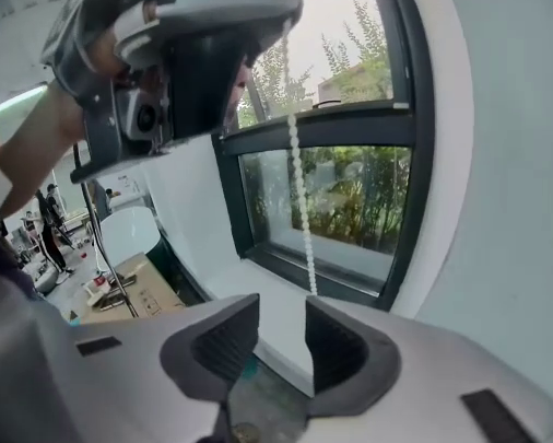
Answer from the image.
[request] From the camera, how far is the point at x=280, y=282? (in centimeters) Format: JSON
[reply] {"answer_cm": 73.7}
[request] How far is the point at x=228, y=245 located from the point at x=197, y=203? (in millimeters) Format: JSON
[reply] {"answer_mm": 287}
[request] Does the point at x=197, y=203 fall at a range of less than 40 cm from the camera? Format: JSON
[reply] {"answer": false}
